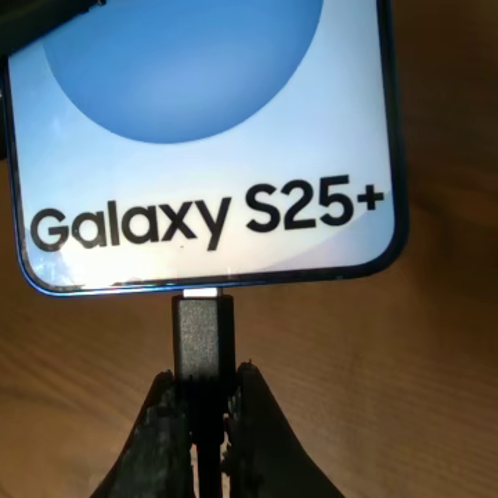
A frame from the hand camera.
### Give me the side offset to the phone, measured from the fingertips.
Around 0.2 centimeters to the right.

### Project the fingertip-to-phone vector onto the approach axis: how long is it?
I'd say 1.1 centimeters.

### Robot, how far up or down in your own frame do you need to shift to line up with the phone?
Looks like 5.8 centimeters up.

